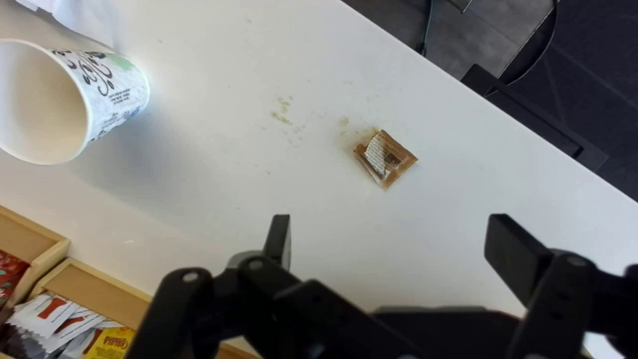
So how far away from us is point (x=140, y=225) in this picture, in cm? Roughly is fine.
43 cm

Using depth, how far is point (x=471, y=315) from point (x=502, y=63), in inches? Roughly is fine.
43 in

